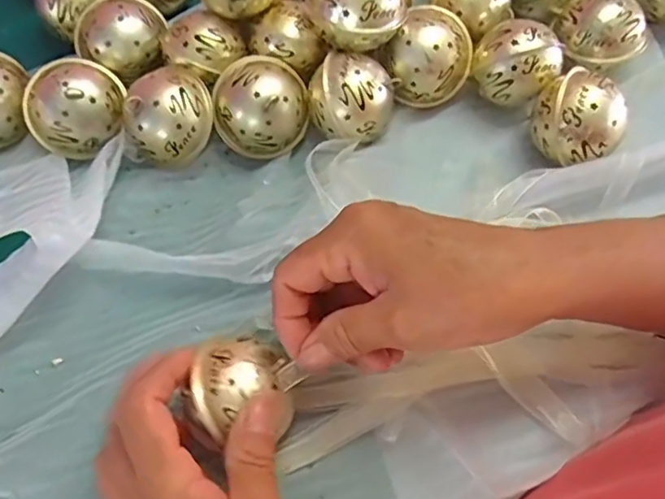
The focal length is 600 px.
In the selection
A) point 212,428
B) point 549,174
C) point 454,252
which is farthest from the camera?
point 549,174

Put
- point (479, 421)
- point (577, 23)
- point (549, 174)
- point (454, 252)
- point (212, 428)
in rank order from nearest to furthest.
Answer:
point (454, 252)
point (212, 428)
point (479, 421)
point (549, 174)
point (577, 23)

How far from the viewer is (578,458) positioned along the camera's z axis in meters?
0.292

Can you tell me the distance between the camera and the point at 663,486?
214mm

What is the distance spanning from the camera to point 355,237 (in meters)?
0.247

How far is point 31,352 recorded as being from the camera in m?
0.332

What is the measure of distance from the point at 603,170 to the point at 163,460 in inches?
11.15

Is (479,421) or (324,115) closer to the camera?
(479,421)

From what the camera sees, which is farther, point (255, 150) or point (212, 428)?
point (255, 150)

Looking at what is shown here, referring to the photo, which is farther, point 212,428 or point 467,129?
point 467,129

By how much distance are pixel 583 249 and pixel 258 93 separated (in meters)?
0.204

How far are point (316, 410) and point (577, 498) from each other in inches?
5.02

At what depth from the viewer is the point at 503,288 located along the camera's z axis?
0.231m

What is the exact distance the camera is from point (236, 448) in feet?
0.833

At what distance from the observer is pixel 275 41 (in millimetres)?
383

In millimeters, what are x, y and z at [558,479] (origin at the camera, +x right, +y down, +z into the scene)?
(108, 110, 288)

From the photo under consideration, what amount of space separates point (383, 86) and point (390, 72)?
28 mm

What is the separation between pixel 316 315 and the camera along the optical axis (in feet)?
0.960

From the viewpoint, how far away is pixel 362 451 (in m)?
0.307

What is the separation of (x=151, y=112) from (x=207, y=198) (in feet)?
0.203

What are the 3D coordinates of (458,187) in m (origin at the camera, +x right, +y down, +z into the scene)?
(0.076, -0.037, 0.363)

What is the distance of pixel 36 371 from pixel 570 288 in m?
0.276

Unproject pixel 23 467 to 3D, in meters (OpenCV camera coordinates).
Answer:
(-0.151, 0.107, 0.296)
